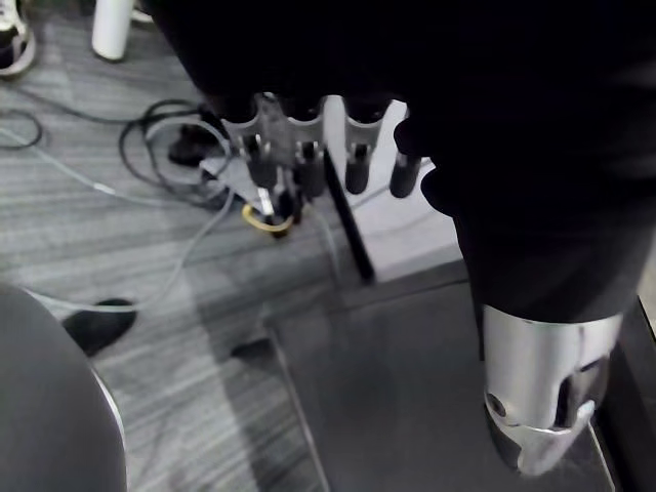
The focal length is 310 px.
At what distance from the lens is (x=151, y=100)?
2.174 feet

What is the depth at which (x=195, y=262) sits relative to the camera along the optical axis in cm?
62.6

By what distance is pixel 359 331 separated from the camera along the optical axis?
299 mm

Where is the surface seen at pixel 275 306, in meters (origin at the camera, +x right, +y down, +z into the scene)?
(-0.146, 0.119, 0.710)

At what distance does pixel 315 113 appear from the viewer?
4.54 inches

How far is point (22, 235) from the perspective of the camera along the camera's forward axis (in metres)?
0.474

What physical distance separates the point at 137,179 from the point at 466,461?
68.7 cm

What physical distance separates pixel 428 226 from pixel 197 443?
639 millimetres

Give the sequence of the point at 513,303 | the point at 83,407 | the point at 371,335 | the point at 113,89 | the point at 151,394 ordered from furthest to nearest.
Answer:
the point at 113,89, the point at 151,394, the point at 371,335, the point at 83,407, the point at 513,303

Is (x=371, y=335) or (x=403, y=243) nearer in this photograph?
(x=371, y=335)

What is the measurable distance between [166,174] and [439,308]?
2.050ft

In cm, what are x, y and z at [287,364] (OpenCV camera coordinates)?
(-6.8, 14.5, 41.1)

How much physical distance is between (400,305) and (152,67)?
78.9 cm

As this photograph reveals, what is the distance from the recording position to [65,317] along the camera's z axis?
471 mm

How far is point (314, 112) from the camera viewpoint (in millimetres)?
114

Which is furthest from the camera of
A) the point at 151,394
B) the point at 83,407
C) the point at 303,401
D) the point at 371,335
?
the point at 151,394

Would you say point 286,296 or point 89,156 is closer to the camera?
point 89,156

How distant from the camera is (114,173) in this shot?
579mm

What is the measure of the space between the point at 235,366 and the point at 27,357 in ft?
1.655

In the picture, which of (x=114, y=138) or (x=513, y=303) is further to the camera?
(x=114, y=138)

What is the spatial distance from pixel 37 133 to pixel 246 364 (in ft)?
1.832

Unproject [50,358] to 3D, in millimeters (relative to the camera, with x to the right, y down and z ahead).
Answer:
(-148, 53, 156)

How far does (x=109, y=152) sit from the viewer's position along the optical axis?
58.5cm
